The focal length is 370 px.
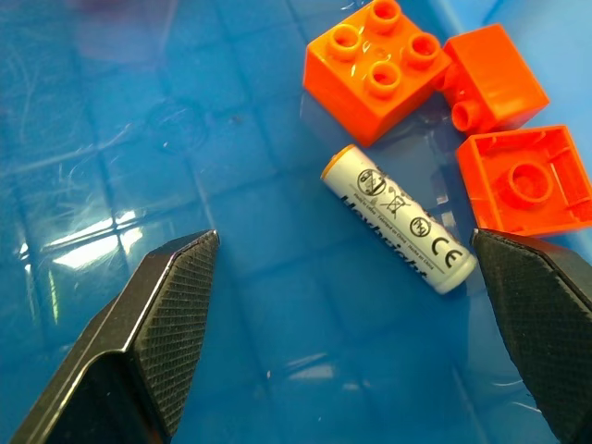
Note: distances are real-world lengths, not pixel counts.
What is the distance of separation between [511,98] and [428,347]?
7.3 cm

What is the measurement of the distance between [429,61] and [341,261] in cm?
6.1

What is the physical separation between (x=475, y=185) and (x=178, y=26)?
11.2cm

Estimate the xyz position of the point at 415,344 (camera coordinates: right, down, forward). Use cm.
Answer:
(3.4, 3.3, 9.9)

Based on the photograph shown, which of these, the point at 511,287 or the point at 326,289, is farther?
the point at 326,289

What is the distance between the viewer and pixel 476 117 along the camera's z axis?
104 mm

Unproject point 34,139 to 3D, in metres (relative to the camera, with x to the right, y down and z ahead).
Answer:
(-0.080, -0.026, 0.112)

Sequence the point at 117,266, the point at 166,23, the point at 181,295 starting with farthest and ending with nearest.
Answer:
the point at 166,23
the point at 117,266
the point at 181,295

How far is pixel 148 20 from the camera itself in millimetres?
128

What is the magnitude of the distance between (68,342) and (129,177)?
49 millimetres

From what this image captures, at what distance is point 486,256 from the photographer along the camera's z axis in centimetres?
9.2

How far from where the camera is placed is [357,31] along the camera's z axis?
103 millimetres

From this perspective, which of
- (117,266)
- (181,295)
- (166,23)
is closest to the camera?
(181,295)

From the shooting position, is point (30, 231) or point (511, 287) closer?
point (511, 287)

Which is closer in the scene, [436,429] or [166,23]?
[436,429]

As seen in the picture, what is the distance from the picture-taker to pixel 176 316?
0.227 ft

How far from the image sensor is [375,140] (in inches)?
4.48

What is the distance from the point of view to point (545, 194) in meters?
0.098

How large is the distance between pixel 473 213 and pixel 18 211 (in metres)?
0.134

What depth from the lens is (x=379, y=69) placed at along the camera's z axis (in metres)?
0.101

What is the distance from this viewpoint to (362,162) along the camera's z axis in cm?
9.9

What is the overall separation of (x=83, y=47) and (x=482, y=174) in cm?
13.4

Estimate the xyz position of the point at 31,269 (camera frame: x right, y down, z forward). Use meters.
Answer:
(-0.072, 0.013, 0.100)
